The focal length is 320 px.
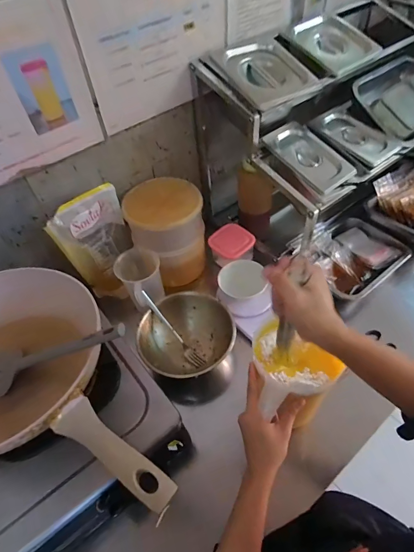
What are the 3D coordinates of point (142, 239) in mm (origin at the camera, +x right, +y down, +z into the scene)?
(-134, -72, 696)

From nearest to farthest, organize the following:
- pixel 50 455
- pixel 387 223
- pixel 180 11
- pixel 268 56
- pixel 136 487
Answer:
pixel 136 487 → pixel 50 455 → pixel 180 11 → pixel 268 56 → pixel 387 223

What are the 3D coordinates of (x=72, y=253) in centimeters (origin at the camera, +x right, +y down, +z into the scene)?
(-27.5, -4.3, 68.4)

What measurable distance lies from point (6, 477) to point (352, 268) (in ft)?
2.55

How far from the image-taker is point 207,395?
733 mm

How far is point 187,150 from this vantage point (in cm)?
79.0

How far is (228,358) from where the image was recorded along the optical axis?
74.7cm

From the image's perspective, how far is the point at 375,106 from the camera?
74.5cm

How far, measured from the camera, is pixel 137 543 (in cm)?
52.0

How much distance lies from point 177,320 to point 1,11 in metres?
0.54

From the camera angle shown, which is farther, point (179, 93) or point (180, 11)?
point (179, 93)

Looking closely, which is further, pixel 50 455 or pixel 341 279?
pixel 341 279

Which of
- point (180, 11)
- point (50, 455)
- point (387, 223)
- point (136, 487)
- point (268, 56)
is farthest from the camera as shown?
point (387, 223)

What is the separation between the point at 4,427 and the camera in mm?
480

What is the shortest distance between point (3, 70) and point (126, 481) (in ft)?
1.85

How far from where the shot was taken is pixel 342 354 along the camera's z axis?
1.107ft

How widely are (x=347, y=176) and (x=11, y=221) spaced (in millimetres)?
651

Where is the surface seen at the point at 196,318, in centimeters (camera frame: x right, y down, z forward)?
(-2.2, 9.8, 71.4)

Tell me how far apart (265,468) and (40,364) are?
416 millimetres

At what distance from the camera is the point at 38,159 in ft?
1.92

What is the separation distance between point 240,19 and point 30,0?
0.41 metres

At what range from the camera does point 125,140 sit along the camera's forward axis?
683mm

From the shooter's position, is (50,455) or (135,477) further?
(50,455)
